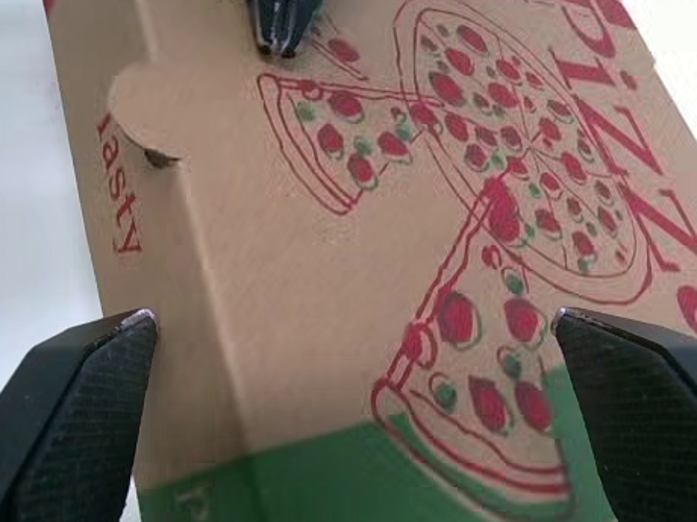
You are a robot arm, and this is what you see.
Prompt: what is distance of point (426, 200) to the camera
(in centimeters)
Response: Maybe 13.3 cm.

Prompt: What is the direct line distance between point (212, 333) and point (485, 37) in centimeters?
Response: I'd say 13.3 cm.

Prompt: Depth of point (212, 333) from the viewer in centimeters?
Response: 9.3 cm, roughly.

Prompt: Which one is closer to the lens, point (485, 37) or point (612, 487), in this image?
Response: Point (612, 487), I think.

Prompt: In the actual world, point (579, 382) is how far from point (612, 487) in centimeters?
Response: Approximately 1.7 cm.

